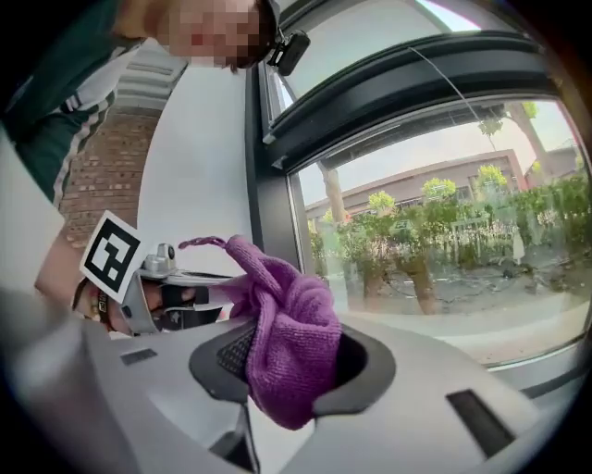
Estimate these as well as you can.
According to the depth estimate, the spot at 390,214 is 0.262 m from the camera.
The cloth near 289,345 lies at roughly 0.067 m from the camera.
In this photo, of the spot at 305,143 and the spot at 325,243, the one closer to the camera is the spot at 305,143.
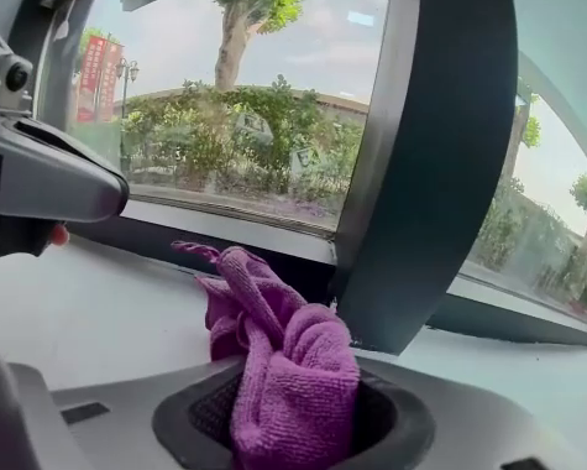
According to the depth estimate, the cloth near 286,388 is 0.060 m from the camera.
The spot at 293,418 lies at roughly 0.053 m from the camera.
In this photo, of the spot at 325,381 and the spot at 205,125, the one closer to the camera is the spot at 325,381.
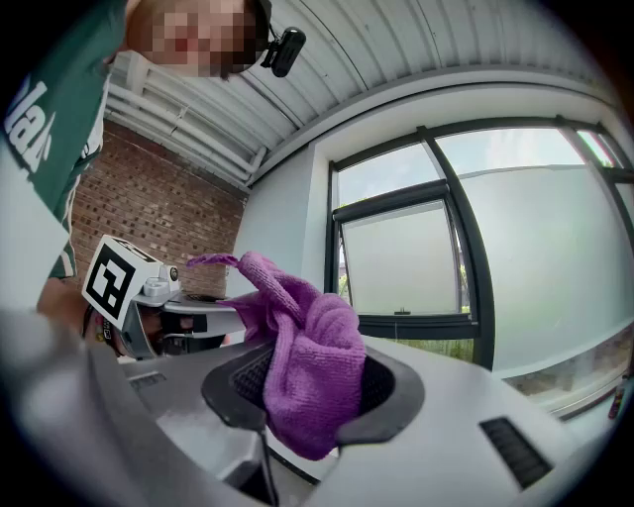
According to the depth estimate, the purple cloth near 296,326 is 0.093 m from the camera.
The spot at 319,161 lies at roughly 1.193 m from the camera.
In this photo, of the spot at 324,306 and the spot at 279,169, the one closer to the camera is the spot at 324,306.
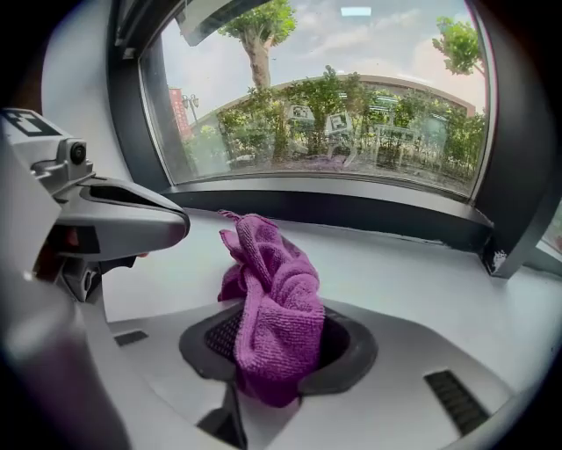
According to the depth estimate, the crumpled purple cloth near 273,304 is 0.078 m from the camera.
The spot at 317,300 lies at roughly 0.078 m from the camera.
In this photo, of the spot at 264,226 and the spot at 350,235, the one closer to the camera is the spot at 264,226.
